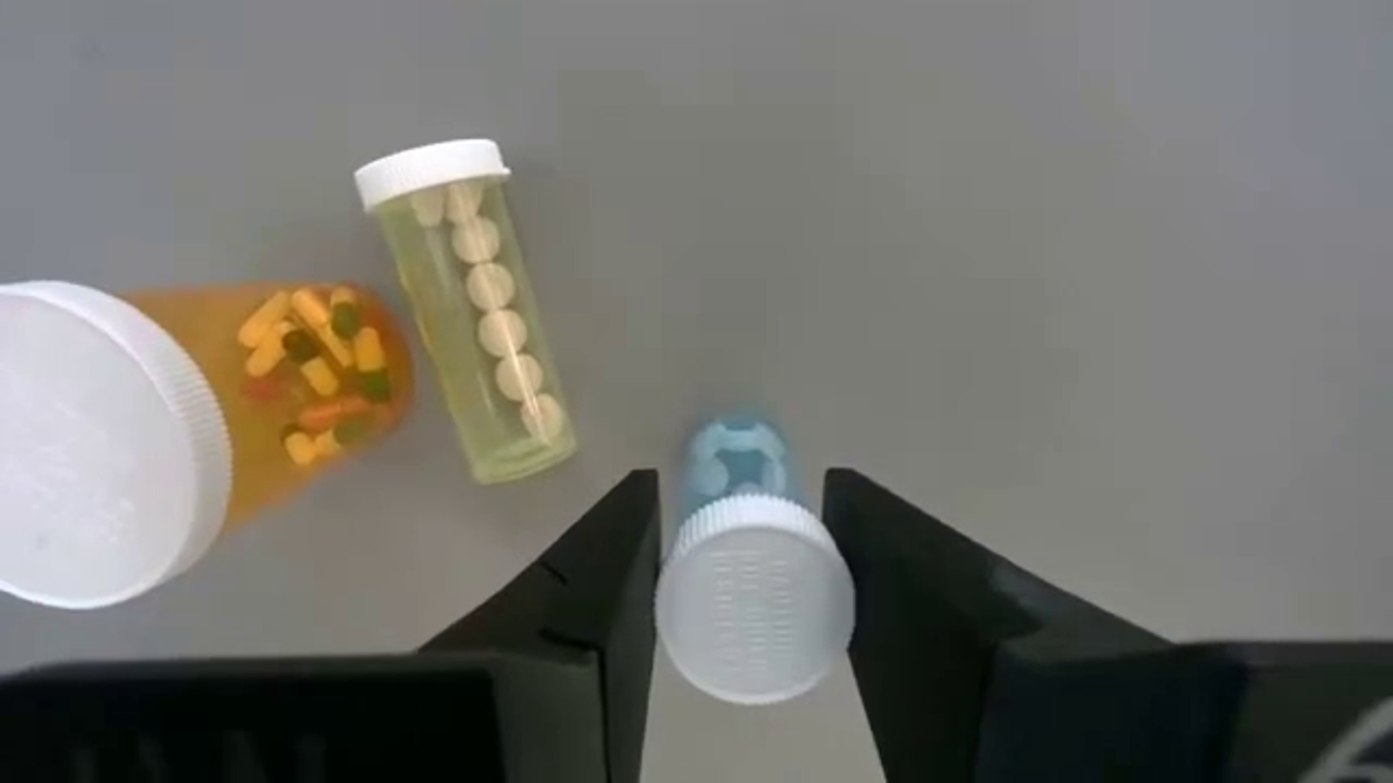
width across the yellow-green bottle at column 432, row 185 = 2.3 centimeters.
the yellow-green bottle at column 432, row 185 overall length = 6.2 centimeters.
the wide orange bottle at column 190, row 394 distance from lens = 9.0 centimeters.
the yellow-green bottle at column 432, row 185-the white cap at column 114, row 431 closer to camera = The white cap.
